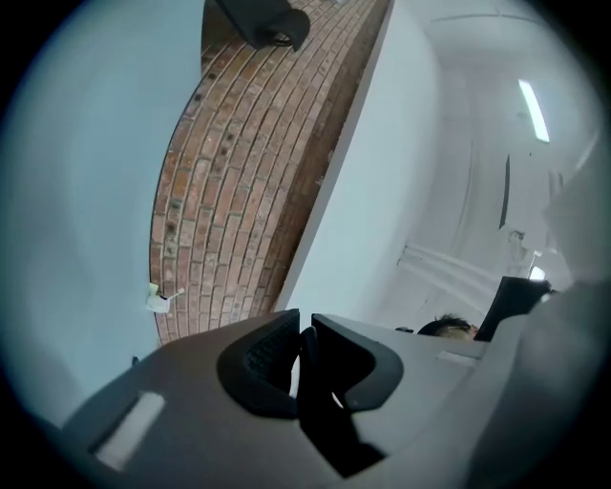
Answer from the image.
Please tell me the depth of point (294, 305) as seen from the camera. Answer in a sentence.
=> Judging by eye, point (294, 305) is 77.8 cm from the camera.
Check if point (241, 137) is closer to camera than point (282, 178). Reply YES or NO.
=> YES
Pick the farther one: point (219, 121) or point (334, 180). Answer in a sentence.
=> In terms of distance to the camera, between point (219, 121) and point (334, 180) the larger belongs to point (334, 180).
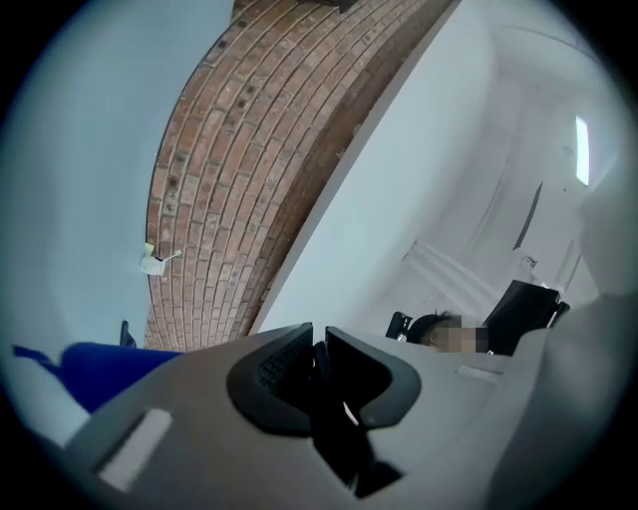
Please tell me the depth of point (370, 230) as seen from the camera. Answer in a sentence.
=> Judging by eye, point (370, 230) is 92.0 cm from the camera.
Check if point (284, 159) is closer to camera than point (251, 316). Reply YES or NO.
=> YES
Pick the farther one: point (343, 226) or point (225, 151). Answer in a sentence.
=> In terms of distance to the camera, between point (343, 226) and point (225, 151) the larger belongs to point (343, 226).
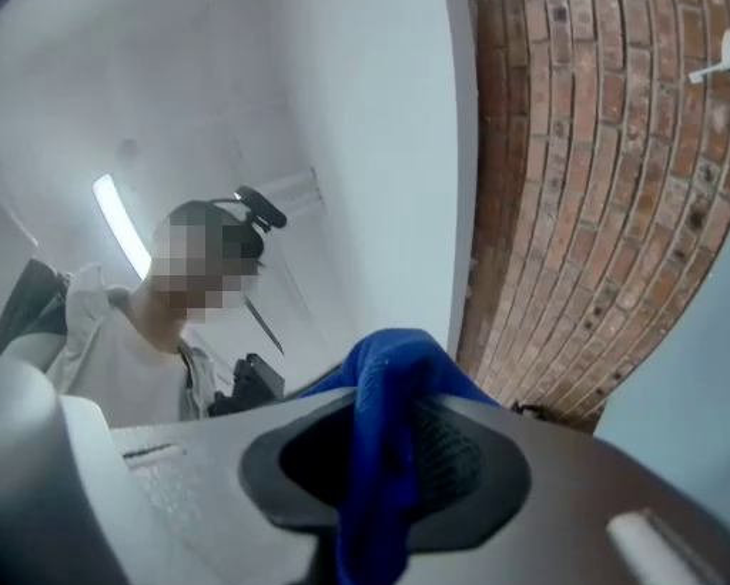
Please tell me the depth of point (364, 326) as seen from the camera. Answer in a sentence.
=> Judging by eye, point (364, 326) is 231.1 cm from the camera.
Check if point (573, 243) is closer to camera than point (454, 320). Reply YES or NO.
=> YES
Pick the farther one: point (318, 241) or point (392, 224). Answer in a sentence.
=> In terms of distance to the camera, between point (318, 241) and point (392, 224) the larger belongs to point (318, 241).
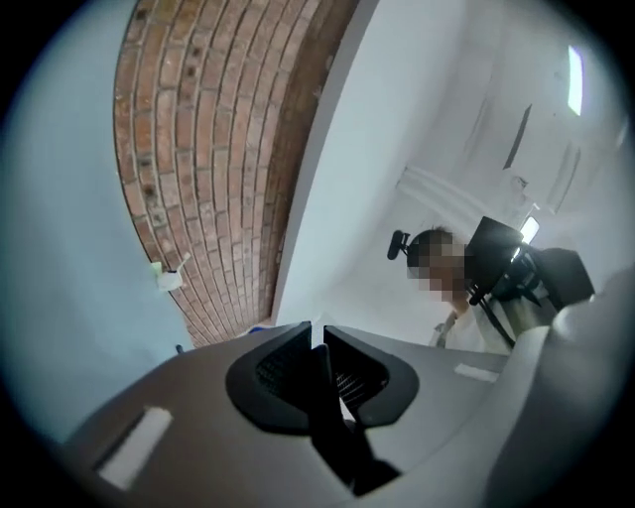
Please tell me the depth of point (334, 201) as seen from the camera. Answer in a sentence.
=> Judging by eye, point (334, 201) is 85.0 cm from the camera.
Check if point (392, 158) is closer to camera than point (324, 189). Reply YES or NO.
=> NO
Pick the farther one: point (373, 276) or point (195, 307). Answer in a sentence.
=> In terms of distance to the camera, between point (373, 276) and point (195, 307) the larger belongs to point (373, 276).
